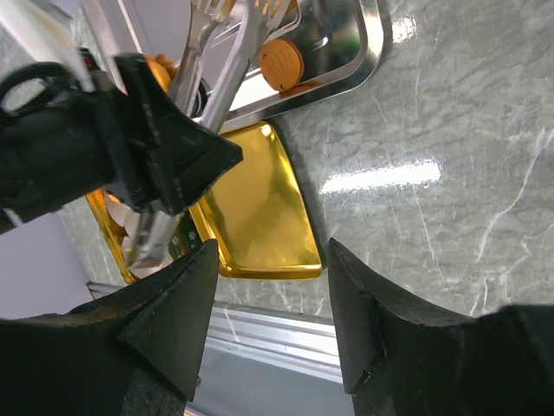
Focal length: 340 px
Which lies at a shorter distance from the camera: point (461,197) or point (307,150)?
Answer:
point (461,197)
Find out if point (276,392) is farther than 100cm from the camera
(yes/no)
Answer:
no
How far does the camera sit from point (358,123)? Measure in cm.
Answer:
28.8cm
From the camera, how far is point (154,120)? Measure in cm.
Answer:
19.8cm
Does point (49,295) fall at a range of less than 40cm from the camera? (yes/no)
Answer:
no
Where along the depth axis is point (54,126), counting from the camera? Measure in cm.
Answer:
18.5cm
